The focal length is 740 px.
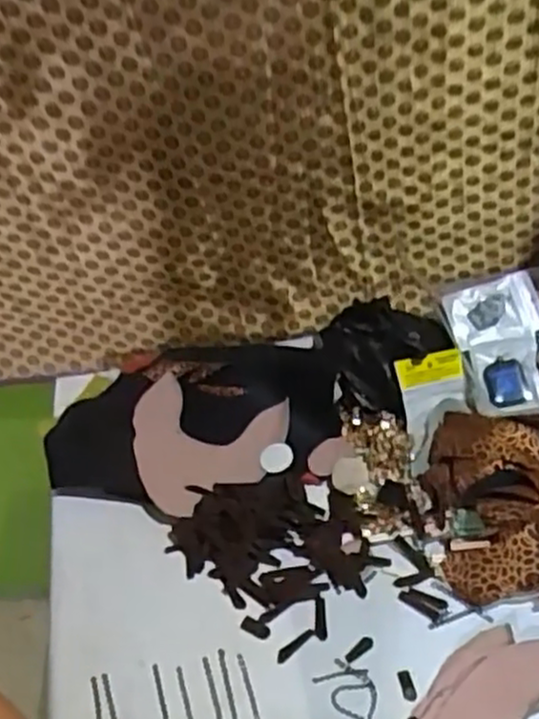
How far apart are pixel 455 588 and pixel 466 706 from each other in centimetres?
10.2

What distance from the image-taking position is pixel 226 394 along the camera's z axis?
857 mm

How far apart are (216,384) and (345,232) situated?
0.246 meters

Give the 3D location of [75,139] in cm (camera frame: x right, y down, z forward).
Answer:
(-20.4, -22.9, 78.5)

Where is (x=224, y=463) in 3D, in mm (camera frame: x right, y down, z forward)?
(-48, 110, 773)

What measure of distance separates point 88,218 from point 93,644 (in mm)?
473

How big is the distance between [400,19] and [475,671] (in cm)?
60.2

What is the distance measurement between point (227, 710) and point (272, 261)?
531mm

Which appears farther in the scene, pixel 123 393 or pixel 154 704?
pixel 123 393

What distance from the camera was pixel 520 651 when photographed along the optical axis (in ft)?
2.102

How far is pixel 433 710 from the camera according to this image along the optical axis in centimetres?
61.0

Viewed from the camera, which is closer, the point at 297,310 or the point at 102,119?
the point at 102,119

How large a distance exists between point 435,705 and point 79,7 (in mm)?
684

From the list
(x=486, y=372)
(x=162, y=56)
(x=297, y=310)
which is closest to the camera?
(x=162, y=56)

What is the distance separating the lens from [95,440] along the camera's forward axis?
0.801 metres

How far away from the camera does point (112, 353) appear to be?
40.23 inches

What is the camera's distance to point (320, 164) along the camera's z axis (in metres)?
0.844

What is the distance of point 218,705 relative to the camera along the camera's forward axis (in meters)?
0.629

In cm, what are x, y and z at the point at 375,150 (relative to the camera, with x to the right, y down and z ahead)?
(11.5, -22.7, 82.6)

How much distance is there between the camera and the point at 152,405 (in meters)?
0.816

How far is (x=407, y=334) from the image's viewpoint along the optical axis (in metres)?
0.799

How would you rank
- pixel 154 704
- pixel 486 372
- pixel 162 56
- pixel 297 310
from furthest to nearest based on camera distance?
1. pixel 297 310
2. pixel 486 372
3. pixel 162 56
4. pixel 154 704

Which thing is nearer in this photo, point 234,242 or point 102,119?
point 102,119
